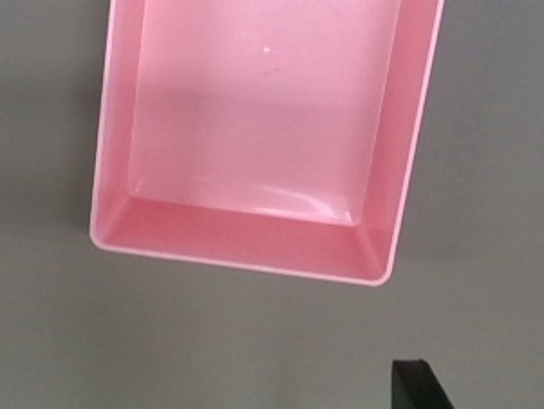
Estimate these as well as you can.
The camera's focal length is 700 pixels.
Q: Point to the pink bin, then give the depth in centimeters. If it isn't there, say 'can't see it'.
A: column 114, row 44, 51.9 centimetres
